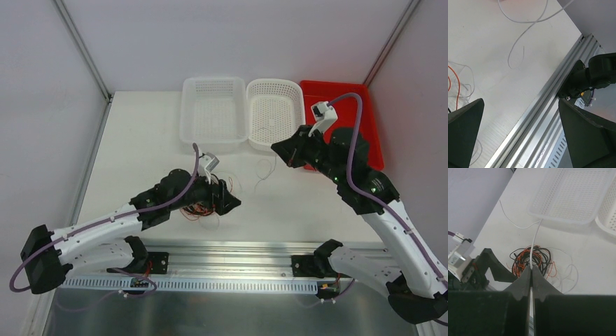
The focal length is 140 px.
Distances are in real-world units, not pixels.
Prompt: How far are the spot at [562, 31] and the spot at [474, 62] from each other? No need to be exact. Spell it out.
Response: Fifteen inches

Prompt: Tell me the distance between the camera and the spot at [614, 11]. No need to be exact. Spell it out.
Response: Twenty-three inches

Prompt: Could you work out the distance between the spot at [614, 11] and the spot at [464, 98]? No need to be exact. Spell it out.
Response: Twenty-five inches

